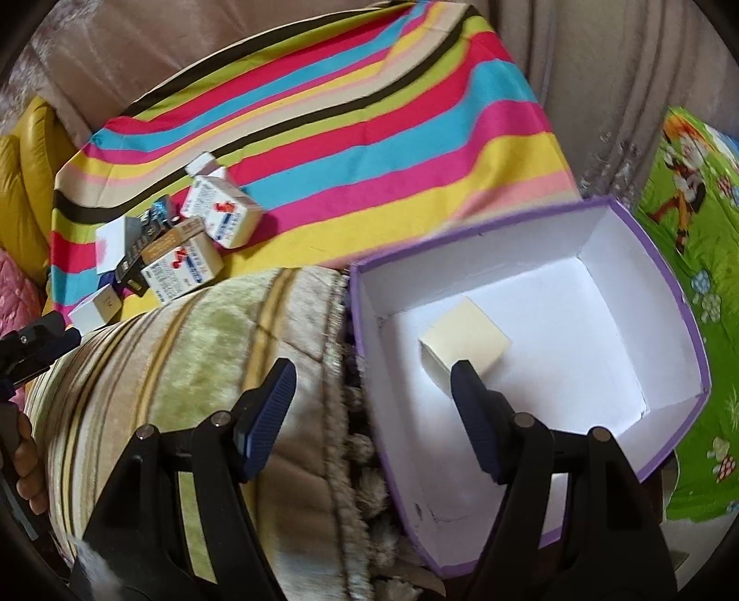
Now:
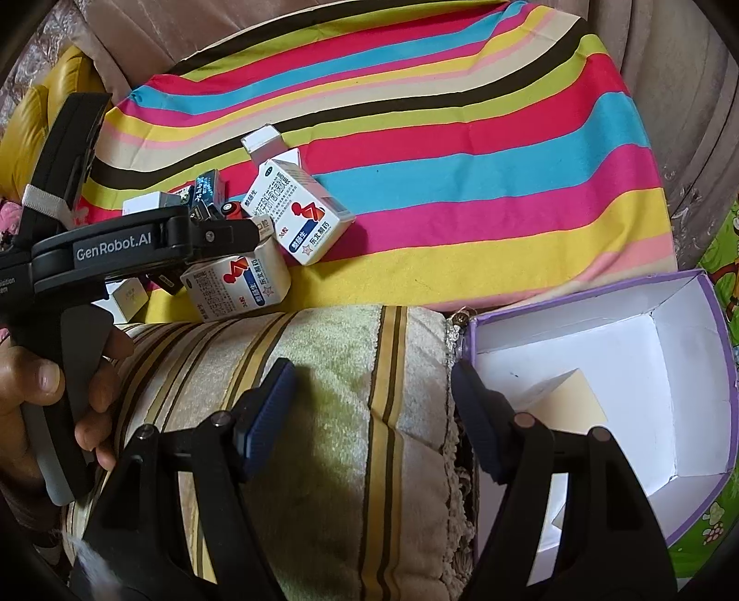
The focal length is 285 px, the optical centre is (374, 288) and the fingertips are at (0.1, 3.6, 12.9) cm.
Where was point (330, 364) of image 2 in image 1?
[233, 300]
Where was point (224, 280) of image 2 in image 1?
[172, 267]
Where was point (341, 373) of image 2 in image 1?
[240, 304]
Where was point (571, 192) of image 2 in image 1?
[451, 155]
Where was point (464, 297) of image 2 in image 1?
[350, 252]
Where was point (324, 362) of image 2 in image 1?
[230, 300]
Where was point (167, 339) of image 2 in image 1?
[122, 332]
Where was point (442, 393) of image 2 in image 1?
[322, 318]
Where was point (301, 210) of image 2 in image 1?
[220, 207]
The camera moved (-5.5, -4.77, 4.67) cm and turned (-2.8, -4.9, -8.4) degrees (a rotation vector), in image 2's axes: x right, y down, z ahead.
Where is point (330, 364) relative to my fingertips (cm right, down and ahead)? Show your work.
In image 1: (233, 300)
Lens distortion: small
With the camera's turn undone = (233, 300) rotated by (2.8, 4.9, 8.4) degrees = (263, 268)
Disparity in y = 268 - 364 = -96 px
Pixels from centre = 268 - 288 = -20 px
Depth = (focal length * move down - pixels from centre * move ahead) / disparity = (285 * (-4.77) - (-20) * 4.67) / (-96) = (-1359.45 - (-93.4)) / (-96) = -1266.05 / (-96) = 13.2 cm
Right of the camera = (x - centre x) * depth / focal length = (330 - 374) * 13.2 / 285 = -2.0 cm
Down from the camera = (y - centre y) * depth / focal length = (364 - 288) * 13.2 / 285 = 3.5 cm
From the fingertips = (right, down, depth) - fingertips = (-2.0, 3.5, 13.2) - (0.1, 3.6, 12.9) = (-2.1, -0.1, 0.3) cm
Between the fingers? maybe
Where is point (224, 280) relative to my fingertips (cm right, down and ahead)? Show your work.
In image 1: (172, 267)
Lens distortion: too large to triangulate
Estimated depth ~ 16.8 cm
Right of the camera ~ -9.8 cm
Down from the camera ~ -0.5 cm
From the fingertips = (right, down, depth) - fingertips = (-9.8, -0.5, 16.8) - (0.1, 3.6, 12.9) = (-9.9, -4.1, 3.9) cm
Between the fingers? no
